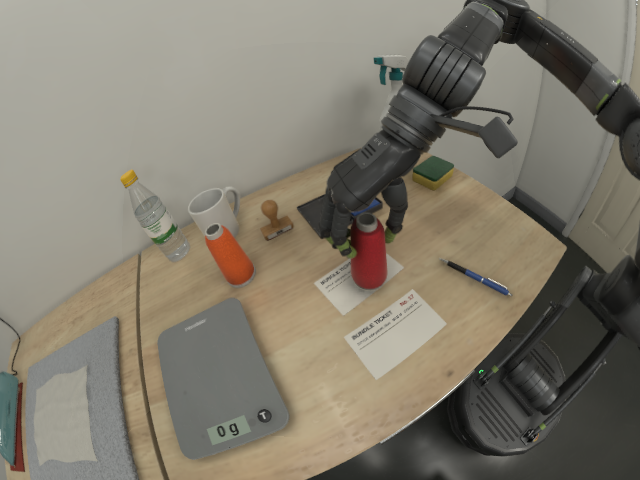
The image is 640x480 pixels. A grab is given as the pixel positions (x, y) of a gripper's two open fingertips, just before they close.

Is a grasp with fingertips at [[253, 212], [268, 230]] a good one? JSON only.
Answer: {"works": false, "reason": "slips"}

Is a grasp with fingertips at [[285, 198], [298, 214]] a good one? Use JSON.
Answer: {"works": false, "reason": "misses"}

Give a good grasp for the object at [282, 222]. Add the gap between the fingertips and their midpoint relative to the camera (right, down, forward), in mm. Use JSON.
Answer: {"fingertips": [[258, 220], [285, 208]], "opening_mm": 54, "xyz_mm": [-90, -48, 462]}

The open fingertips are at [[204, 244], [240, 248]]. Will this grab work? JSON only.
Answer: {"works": true}

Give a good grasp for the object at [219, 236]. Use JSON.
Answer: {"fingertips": [[206, 257], [240, 235]]}

